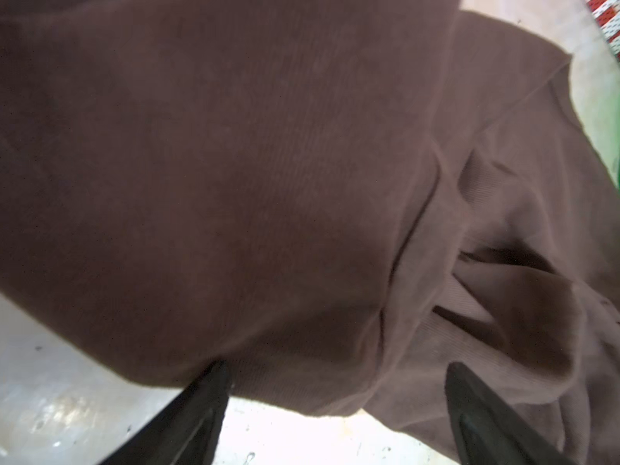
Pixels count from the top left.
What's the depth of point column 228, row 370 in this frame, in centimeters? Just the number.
10.0
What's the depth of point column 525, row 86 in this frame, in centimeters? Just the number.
19.1
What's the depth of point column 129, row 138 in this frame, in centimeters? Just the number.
9.5
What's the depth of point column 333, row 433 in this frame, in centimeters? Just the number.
15.5
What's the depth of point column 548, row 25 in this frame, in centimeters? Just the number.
26.5
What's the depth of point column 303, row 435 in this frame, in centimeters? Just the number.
14.8
